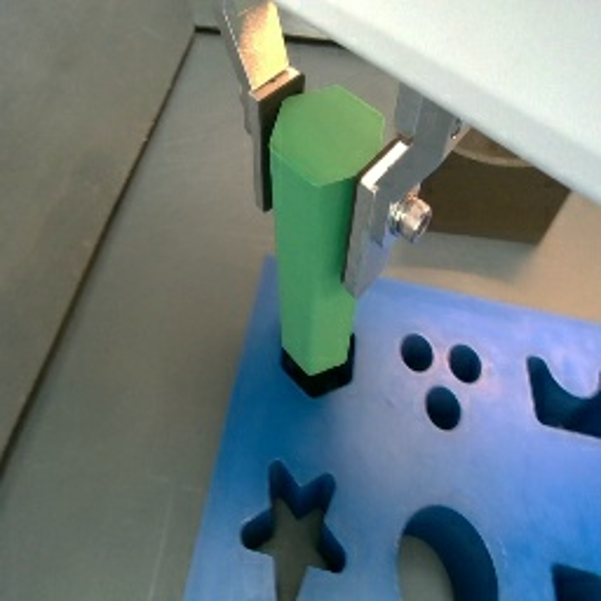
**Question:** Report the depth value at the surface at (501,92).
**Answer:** 65 mm.

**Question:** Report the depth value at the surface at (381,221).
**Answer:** 121 mm.

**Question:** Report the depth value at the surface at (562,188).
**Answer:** 274 mm.

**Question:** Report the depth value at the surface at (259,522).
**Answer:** 170 mm.

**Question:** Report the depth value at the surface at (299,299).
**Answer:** 165 mm.

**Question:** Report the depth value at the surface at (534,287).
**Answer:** 289 mm.

